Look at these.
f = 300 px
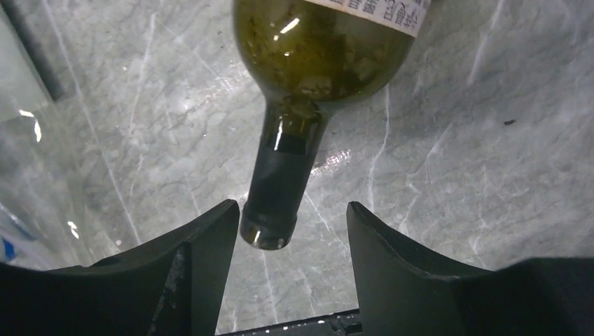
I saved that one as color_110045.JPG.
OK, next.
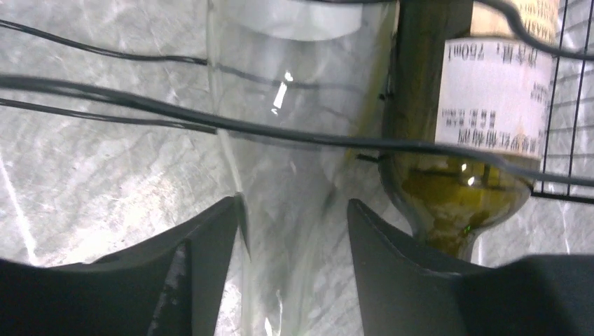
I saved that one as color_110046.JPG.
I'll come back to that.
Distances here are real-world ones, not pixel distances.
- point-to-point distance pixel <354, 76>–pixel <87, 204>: 17.6cm
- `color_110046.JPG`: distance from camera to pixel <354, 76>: 19.3cm
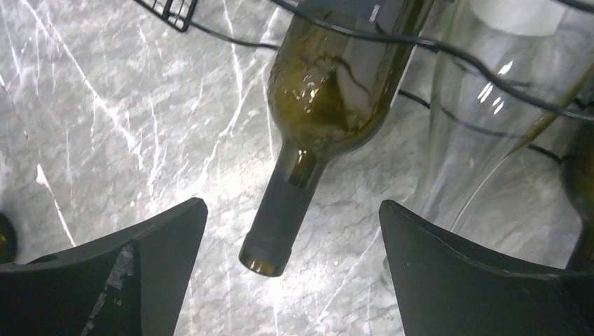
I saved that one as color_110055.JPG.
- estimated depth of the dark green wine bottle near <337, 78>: 15.7cm
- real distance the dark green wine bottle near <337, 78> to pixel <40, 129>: 27.6cm
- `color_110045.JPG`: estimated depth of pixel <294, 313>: 27.4cm
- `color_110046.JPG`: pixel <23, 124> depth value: 16.6cm
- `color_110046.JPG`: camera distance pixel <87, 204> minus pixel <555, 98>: -5.6cm
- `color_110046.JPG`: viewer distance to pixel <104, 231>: 17.5cm
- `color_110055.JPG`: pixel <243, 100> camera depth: 24.4cm
